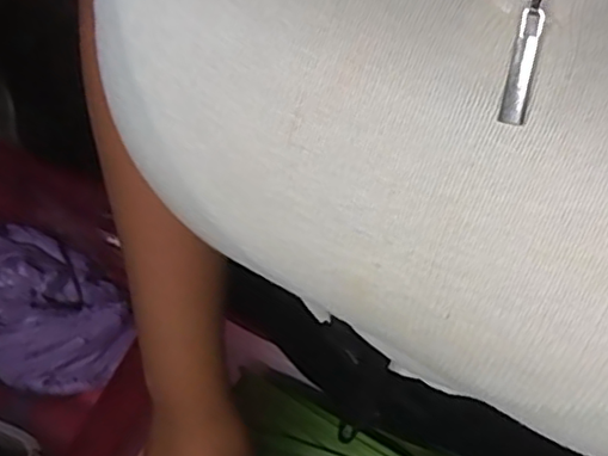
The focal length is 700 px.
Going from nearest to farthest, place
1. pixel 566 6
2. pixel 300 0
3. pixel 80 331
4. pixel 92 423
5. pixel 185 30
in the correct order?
pixel 566 6, pixel 300 0, pixel 185 30, pixel 92 423, pixel 80 331

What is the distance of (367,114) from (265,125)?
2.9 centimetres

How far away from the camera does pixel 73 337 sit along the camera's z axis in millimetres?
551

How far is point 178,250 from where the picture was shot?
392mm

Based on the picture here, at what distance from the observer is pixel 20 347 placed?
0.551m

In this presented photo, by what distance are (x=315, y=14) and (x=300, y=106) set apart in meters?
0.023

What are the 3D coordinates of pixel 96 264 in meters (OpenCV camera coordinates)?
(-0.181, 0.032, 0.621)

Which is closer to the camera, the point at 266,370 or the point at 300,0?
the point at 300,0

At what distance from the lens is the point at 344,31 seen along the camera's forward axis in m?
0.171

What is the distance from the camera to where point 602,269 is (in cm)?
15.6

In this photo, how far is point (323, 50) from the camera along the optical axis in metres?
0.174

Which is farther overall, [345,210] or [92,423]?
[92,423]

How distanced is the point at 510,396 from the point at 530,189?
6.9 cm

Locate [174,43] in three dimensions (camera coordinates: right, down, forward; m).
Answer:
(-0.036, -0.052, 0.198)

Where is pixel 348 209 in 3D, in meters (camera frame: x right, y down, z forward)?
(0.012, -0.005, 0.188)

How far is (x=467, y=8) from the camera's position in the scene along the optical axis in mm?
158

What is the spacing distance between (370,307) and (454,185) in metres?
0.055

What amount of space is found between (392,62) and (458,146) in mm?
26

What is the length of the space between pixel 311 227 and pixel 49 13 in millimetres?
1288

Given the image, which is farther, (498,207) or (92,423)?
(92,423)

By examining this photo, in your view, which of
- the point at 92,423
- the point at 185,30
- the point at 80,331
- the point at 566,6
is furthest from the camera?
the point at 80,331

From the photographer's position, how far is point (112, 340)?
565mm

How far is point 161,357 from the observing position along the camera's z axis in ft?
1.312
